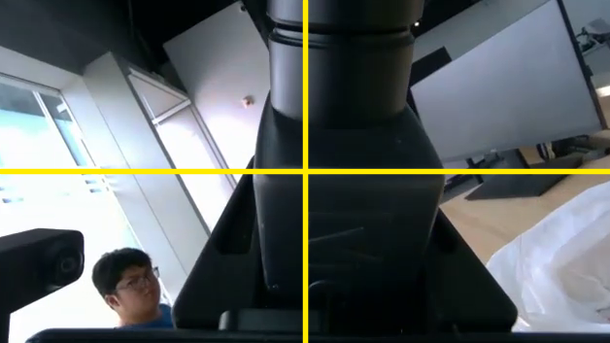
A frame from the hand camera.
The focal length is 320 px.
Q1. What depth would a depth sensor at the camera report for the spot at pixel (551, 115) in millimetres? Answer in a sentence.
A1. The camera is separated from the spot at pixel (551, 115) by 666 mm.

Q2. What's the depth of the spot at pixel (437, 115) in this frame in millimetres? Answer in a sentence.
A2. Looking through the camera, the spot at pixel (437, 115) is about 1025 mm away.

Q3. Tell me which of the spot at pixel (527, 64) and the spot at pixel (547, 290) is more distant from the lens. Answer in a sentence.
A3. Of the spot at pixel (527, 64) and the spot at pixel (547, 290), the one with the larger depth is the spot at pixel (527, 64).

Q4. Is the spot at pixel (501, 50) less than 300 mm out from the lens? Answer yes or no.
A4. No.

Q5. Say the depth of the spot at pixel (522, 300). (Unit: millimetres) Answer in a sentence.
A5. The distance between the lens and the spot at pixel (522, 300) is 389 mm.

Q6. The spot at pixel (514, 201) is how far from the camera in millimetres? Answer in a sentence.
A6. In camera coordinates, the spot at pixel (514, 201) has a depth of 754 mm.

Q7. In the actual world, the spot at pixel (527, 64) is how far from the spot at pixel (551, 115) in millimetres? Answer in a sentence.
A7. A straight line from the spot at pixel (527, 64) to the spot at pixel (551, 115) would be 118 mm long.

